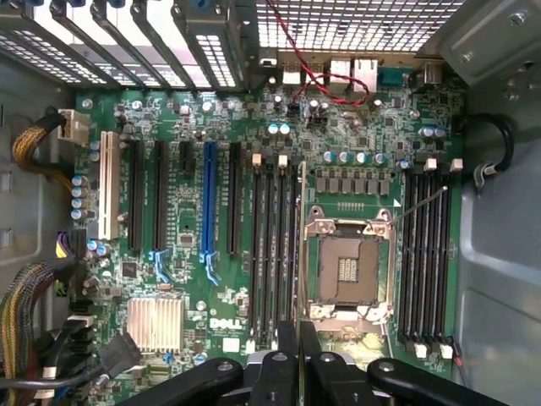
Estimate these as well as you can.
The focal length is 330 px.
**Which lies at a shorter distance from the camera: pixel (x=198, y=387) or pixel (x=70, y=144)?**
Pixel (x=198, y=387) is in front.

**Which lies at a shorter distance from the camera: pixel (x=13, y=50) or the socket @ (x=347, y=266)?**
Pixel (x=13, y=50) is in front.

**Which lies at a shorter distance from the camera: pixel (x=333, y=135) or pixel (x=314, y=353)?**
Pixel (x=314, y=353) is in front.

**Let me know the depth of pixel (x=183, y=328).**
About 27.8 centimetres from the camera.

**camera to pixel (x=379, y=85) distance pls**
Looks like 27.0 centimetres.

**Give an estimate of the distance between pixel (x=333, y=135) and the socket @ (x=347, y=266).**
Around 10.8 centimetres, point to point.

